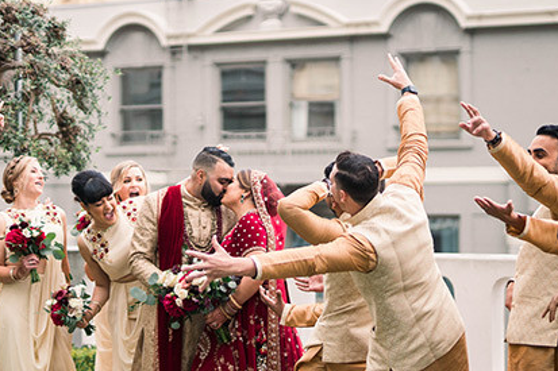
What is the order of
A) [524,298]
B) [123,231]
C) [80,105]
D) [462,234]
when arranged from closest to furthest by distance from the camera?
[524,298]
[123,231]
[80,105]
[462,234]

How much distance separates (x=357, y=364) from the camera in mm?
6341

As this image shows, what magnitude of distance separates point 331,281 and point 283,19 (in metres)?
20.7

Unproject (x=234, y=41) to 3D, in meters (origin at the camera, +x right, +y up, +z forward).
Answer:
(-1.02, 3.29, 26.88)

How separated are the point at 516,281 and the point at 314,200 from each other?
45.9 inches

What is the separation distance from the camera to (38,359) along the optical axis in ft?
25.5

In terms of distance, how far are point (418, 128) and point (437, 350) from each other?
4.18ft

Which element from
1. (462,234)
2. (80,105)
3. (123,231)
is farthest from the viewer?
(462,234)

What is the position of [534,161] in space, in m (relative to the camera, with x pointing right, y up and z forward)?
(1.25, 0.12, 5.84)

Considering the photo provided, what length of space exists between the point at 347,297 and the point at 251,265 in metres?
1.42

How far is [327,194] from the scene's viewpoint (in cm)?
646

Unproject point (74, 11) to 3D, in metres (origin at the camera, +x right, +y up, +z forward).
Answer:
(-5.06, 4.32, 29.13)

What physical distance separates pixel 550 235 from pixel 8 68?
30.0ft

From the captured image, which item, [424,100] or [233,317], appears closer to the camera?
[233,317]

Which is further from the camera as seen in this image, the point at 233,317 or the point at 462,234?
the point at 462,234

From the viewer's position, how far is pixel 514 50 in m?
24.9

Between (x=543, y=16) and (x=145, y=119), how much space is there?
379 inches

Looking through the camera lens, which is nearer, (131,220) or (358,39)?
(131,220)

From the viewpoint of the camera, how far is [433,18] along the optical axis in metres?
25.4

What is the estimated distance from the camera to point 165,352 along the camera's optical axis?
721cm

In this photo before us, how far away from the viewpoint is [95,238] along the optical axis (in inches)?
308

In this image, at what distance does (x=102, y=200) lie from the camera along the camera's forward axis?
300 inches

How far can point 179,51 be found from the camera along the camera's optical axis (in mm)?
27665
